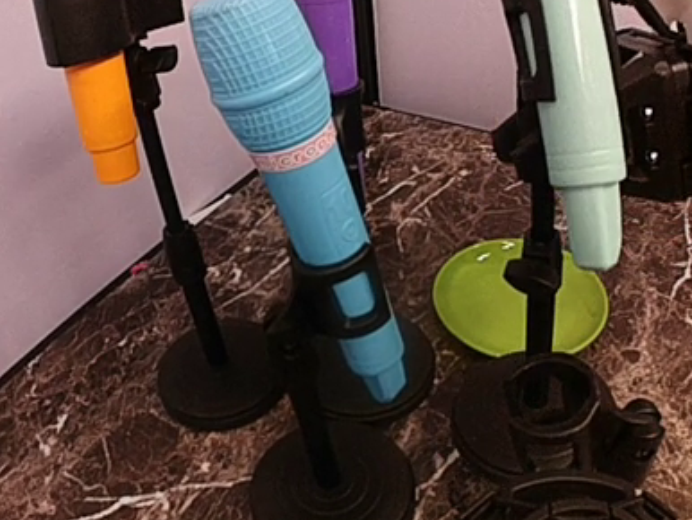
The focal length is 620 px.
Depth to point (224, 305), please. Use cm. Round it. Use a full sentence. The distance from the camera to point (224, 305) is 56cm.
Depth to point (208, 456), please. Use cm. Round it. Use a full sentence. The distance from the camera to point (208, 456) is 43cm.
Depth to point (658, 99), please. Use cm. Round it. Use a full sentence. The distance from the camera to point (658, 99) is 23cm.
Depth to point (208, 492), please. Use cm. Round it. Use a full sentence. The distance from the camera to point (208, 492) is 41cm.
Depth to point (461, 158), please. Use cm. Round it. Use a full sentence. The distance from the camera to point (461, 158) is 72cm.
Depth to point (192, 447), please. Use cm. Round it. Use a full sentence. The distance from the camera to point (192, 447) is 44cm.
